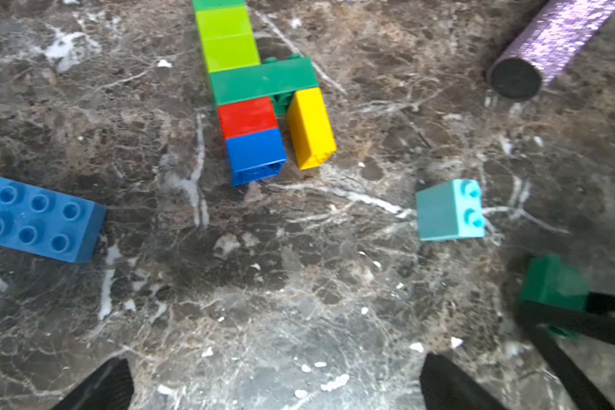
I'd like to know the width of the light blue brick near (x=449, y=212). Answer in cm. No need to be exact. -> 4
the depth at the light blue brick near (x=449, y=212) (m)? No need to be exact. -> 0.18
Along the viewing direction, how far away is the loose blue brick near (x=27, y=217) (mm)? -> 158
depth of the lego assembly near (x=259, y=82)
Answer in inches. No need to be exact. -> 7
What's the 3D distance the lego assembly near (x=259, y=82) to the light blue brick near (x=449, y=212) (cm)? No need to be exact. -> 14
